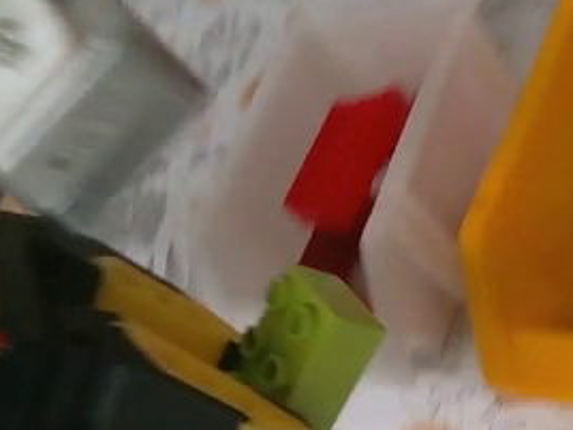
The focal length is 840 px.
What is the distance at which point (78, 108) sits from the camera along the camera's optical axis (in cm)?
16.9

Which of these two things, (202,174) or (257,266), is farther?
(202,174)

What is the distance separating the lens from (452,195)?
0.369 metres

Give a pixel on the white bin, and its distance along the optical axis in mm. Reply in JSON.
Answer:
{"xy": [428, 178], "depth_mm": 354}

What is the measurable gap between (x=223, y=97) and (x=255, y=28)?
66 mm

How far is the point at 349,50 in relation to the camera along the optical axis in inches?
17.90

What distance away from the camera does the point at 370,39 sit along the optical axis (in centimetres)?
44.0

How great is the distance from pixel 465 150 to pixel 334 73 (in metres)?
0.115

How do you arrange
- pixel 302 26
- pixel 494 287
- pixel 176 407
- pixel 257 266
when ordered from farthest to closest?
pixel 302 26
pixel 257 266
pixel 494 287
pixel 176 407

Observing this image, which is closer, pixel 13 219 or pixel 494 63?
pixel 13 219

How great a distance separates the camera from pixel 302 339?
0.739 feet

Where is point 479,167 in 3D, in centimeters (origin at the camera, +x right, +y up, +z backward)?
(9.0, 2.2, -38.7)

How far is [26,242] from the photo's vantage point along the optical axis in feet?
0.694

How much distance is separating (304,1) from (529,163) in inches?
13.98

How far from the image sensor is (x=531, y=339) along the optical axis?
0.299m

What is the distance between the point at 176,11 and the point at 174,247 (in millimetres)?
279

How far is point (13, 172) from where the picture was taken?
170mm

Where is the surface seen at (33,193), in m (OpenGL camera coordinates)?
(-0.049, 0.004, -0.173)
